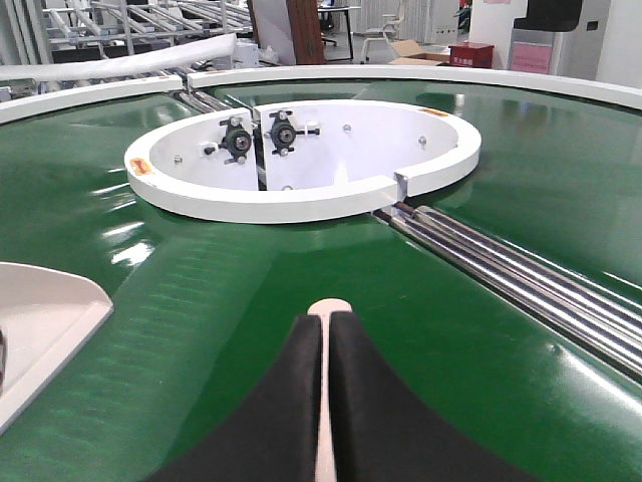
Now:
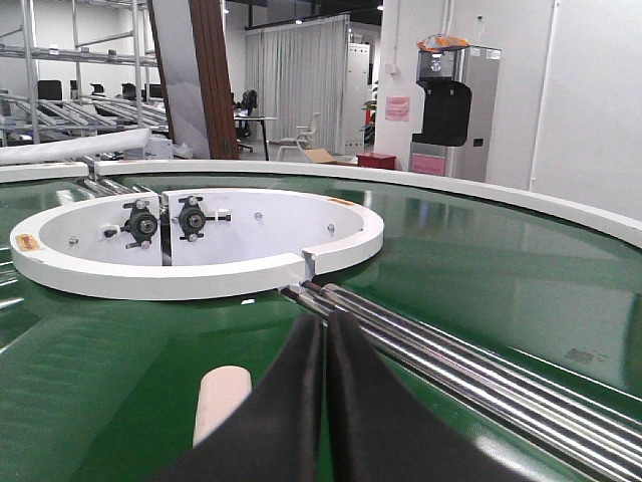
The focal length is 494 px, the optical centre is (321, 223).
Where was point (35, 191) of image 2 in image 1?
[137, 106]
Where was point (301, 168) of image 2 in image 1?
[389, 71]
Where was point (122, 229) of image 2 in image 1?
[220, 146]
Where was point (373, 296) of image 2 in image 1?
[467, 219]
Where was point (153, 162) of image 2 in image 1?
[242, 71]
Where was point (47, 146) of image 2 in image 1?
[142, 57]
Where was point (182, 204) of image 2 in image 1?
[272, 119]
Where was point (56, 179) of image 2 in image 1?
[154, 93]
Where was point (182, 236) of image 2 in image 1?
[274, 150]
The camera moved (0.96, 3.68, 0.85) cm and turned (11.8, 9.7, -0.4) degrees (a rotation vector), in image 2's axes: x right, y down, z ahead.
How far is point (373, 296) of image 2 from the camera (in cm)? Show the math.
Same point in image 1: (467, 219)
Lens distortion: small
Corrected for the turn = (467, 219) rotated by (-11.8, -9.7, 0.4) degrees = (381, 321)
Disparity in y = 321 - 296 = 25 px
Pixels from centre = 321 - 223 = 98 px
Depth = (focal length * move down - pixels from centre * move ahead) / disparity = (494 * 3.68 - 98 * 0.85) / 25 = (1817.92 - 83.3) / 25 = 1734.62 / 25 = 69.4 cm
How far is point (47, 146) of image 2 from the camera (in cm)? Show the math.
Same point in image 1: (142, 57)
Lens distortion: small
Corrected for the turn = (142, 57) rotated by (-11.8, -9.7, 0.4) degrees = (53, 155)
Disparity in y = 155 - 146 = 9 px, too small to triangulate
Depth: about 178.1 cm
